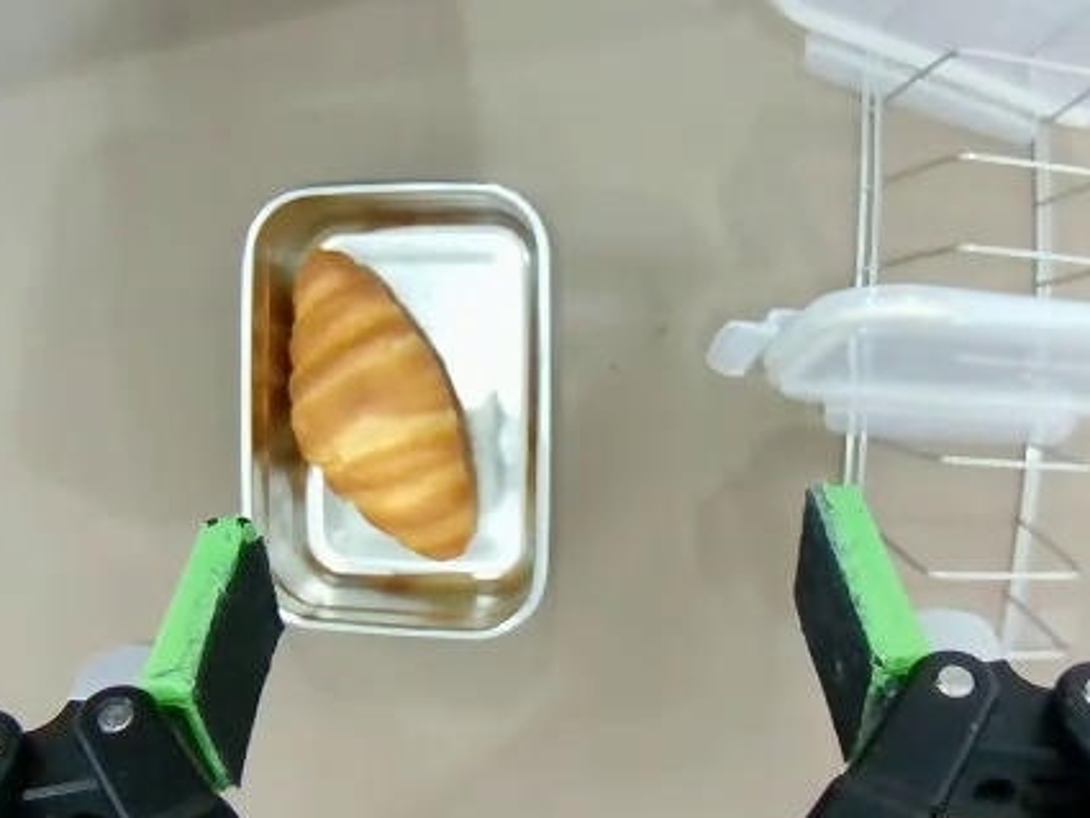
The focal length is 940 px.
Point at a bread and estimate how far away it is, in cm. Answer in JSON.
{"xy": [378, 421], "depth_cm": 38.0}
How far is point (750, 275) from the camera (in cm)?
41.4
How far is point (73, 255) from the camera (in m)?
0.446
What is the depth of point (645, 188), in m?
0.419
